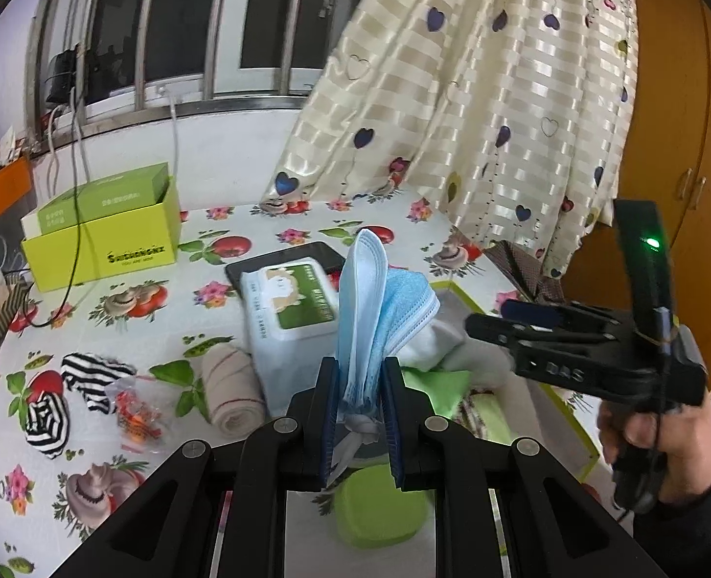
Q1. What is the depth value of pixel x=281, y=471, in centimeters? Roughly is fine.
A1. Roughly 6 centimeters.

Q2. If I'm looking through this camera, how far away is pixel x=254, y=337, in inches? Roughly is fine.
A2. I'd estimate 9 inches.

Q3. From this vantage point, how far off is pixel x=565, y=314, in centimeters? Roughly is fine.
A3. It's 20 centimeters away.

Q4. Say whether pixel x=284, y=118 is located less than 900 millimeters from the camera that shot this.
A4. yes

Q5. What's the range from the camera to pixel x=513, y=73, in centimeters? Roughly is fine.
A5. Estimated at 43 centimeters.

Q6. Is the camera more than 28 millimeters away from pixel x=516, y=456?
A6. yes

